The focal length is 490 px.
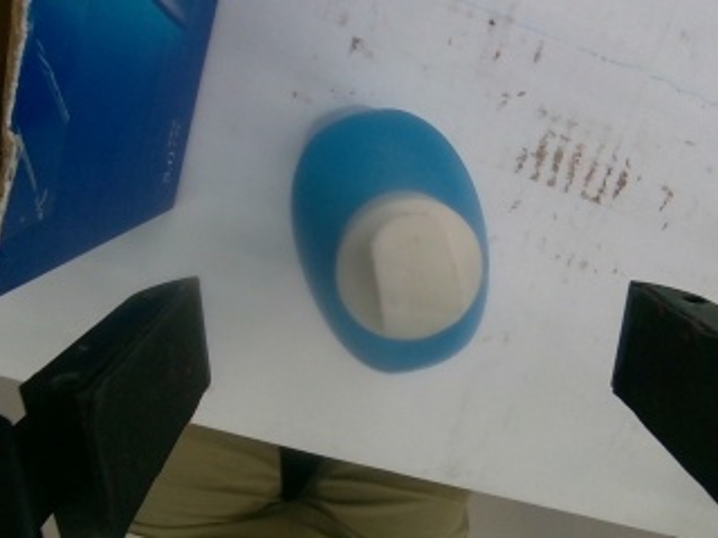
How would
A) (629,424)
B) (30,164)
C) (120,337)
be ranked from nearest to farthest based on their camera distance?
(120,337)
(30,164)
(629,424)

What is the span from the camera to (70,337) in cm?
28.8

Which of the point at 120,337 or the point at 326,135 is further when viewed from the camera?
the point at 326,135

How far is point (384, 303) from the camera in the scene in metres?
0.100

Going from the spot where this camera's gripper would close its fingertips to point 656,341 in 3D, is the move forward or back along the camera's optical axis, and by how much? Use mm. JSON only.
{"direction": "back", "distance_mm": 26}

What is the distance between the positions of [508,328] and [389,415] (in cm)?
9.8

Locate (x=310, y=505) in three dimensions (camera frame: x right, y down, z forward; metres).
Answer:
(-0.053, 0.260, 0.532)

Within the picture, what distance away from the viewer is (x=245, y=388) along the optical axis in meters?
0.310

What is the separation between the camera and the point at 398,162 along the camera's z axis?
270mm

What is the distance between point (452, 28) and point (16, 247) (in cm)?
23.1

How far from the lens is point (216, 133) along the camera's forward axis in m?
0.266

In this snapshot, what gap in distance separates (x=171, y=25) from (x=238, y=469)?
0.406 metres

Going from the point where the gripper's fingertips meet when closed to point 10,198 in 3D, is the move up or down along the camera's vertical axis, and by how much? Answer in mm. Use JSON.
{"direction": "up", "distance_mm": 24}

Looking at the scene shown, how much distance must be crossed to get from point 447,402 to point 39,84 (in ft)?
0.941

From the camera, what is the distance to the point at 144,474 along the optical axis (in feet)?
0.246

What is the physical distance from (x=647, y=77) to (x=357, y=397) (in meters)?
0.261

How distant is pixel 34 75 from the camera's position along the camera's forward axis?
11.3 cm

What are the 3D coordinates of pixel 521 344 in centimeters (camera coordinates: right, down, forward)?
(10.8, 5.0, 32.2)

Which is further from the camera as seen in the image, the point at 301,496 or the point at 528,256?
the point at 301,496

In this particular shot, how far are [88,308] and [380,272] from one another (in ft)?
0.822

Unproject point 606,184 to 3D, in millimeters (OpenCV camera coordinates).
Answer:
(151, -51, 295)

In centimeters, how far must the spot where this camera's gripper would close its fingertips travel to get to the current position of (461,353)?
22.0

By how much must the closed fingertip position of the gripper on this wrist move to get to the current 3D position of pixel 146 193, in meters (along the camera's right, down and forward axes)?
(-0.108, -0.041, 0.110)

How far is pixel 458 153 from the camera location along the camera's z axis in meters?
0.281

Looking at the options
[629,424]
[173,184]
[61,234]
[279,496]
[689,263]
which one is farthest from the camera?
[279,496]

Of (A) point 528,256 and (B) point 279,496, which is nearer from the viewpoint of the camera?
(A) point 528,256

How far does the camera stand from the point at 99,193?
0.170 m
